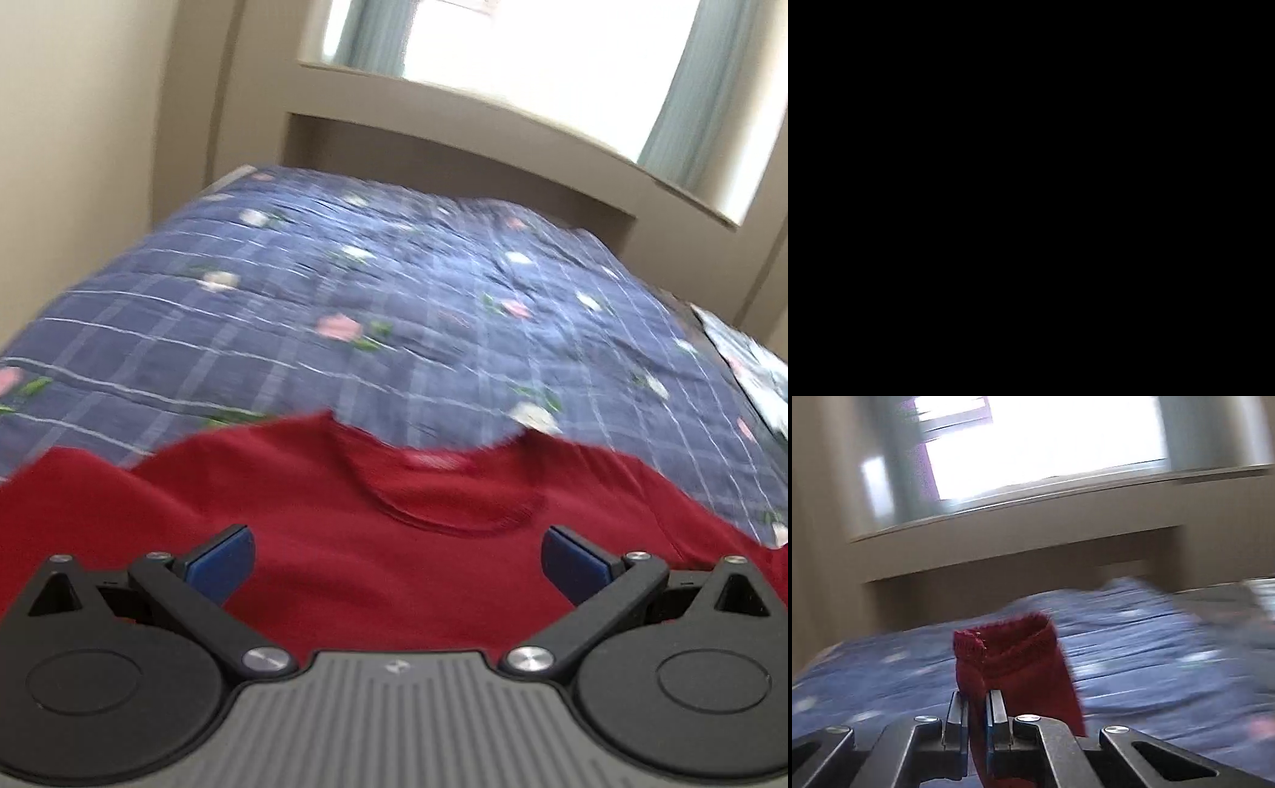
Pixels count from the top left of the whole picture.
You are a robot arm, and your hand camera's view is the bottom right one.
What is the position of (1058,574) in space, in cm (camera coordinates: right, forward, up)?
(10.8, 177.3, 7.5)

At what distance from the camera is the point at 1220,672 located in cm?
54.7

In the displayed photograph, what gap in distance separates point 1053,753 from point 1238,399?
2.000 metres

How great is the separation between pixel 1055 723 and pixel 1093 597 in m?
0.944

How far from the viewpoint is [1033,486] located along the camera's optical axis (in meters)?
2.039

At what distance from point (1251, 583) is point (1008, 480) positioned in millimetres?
1388

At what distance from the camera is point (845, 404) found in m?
1.676

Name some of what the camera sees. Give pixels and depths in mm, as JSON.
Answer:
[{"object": "flowered bedspread", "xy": [1136, 632], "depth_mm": 777}]

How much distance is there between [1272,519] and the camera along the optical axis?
150.3 centimetres

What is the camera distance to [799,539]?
5.251ft

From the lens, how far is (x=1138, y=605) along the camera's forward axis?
91.1 centimetres

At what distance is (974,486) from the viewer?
2.072 metres

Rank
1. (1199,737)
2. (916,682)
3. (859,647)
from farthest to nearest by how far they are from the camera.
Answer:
(859,647) > (916,682) > (1199,737)

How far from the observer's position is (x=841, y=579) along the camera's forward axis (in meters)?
1.636

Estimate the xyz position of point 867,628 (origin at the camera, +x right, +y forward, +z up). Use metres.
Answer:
(-0.727, 1.678, -0.156)

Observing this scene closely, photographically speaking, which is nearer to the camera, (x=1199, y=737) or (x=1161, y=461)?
(x=1199, y=737)

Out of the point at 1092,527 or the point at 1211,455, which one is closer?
the point at 1092,527

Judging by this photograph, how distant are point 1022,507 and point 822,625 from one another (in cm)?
104.8
